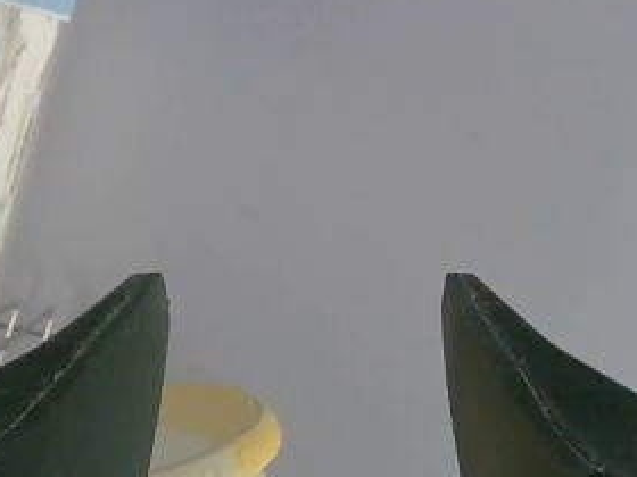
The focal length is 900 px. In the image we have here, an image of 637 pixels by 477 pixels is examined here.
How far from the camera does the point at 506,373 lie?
3.89 inches

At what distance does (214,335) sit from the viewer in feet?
2.326

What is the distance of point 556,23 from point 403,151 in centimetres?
15.2

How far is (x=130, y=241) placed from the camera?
695 mm

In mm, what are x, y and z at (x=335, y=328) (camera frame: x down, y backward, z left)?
(70, -709, -14)

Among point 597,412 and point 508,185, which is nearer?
point 597,412

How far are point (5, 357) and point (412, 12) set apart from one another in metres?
0.408

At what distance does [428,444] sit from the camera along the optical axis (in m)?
0.725

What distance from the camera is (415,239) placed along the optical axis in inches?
27.48

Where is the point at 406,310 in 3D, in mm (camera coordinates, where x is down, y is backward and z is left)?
(55, -707, -69)

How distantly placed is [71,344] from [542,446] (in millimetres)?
61

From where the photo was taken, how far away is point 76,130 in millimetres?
679

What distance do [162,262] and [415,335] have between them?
0.205 metres

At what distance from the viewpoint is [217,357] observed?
71.2 cm

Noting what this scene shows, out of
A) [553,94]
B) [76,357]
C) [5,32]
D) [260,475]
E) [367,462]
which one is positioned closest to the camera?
[76,357]

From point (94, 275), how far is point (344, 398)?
0.716 feet

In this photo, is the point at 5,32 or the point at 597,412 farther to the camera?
the point at 5,32

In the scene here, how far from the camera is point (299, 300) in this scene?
70.5 cm

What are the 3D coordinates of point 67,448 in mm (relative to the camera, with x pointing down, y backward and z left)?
(22, -98, 27)

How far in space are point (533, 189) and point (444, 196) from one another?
0.070 meters

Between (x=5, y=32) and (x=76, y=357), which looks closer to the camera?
(x=76, y=357)

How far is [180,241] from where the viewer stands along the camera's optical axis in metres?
0.696

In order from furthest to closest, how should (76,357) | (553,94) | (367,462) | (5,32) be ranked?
(367,462), (553,94), (5,32), (76,357)
